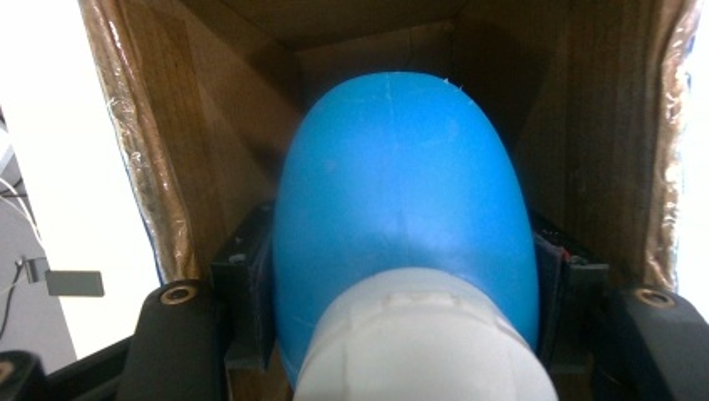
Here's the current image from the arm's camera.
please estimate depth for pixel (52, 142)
It's roughly 25.9 cm from the lens.
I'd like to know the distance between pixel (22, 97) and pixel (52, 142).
They're about 3.5 cm apart.
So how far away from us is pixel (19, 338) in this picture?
Looks like 30.9 cm.
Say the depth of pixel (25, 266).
About 29.1 cm from the camera.
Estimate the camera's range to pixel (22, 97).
I'd say 25.3 cm.
